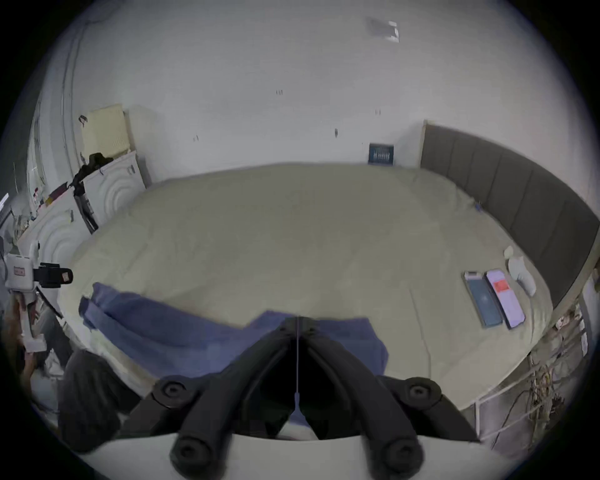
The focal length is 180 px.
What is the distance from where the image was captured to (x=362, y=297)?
12.38 inches

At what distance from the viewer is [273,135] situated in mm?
1007

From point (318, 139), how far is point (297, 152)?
161 mm

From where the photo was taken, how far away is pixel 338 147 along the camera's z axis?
1.033 metres

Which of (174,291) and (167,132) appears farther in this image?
(167,132)

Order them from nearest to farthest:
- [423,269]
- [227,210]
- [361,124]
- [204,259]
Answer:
[423,269] → [204,259] → [227,210] → [361,124]

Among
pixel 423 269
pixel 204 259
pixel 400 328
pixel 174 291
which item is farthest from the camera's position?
pixel 204 259

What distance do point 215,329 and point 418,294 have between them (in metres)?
0.394

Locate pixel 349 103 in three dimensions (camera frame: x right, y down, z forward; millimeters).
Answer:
(306, -848, 866)

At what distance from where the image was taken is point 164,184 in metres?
1.149

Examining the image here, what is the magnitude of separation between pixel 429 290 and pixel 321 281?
0.787ft

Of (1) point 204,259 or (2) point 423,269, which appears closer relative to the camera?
(2) point 423,269

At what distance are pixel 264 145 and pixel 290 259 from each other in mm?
945

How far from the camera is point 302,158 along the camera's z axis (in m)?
1.085

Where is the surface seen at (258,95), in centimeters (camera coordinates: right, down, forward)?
(-25.9, -90.7, 85.5)

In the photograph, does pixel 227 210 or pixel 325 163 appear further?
pixel 325 163

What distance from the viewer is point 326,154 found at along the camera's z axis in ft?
3.489

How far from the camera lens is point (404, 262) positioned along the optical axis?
38.0 centimetres

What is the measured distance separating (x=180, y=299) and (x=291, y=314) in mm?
231

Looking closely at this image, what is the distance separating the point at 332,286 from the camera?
0.340 m

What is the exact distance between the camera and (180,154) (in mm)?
1058

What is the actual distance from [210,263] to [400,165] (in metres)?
1.275

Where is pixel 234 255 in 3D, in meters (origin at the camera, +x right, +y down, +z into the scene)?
(-0.163, 0.037, 0.420)
